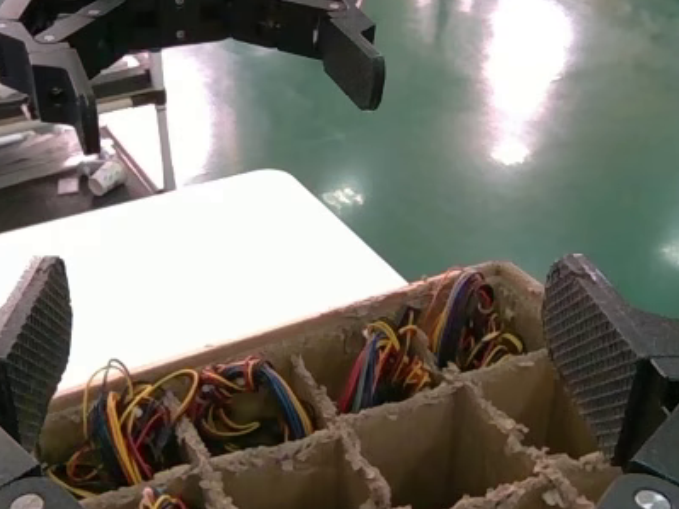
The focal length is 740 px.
Prompt: In terms of depth, which comes first from the camera: the white tabletop near (176, 264) or the spot at (620, 152)? Reply in plain English.
Response: That's the white tabletop near (176, 264).

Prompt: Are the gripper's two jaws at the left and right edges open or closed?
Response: The jaws are open, with a wide gap between them.

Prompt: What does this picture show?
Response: It shows a robot gripper's view of a divided cardboard box with bundles of colourful wires in some of its compartments, next to a white tabletop.

Prompt: Tell me how far it is between the spot at (620, 152) and the white tabletop near (176, 264). Reply in plain English.
Response: About 2.10 m apart.

Prompt: As seen in the photo, which lies farther from the camera: the spot at (501, 177) or the spot at (560, 77)? Reply in plain English.
Response: The spot at (560, 77) is further.

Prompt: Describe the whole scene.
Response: Two dark, textured gripper jaws frame a worn cardboard box split into compartments, several of which hold bundles of multicoloured wires. Behind it are a white surface with a rounded corner and a shiny green floor reflecting bright lights. Another black robotic gripper reaches in at the top left, near a cluttered shelf or cart.

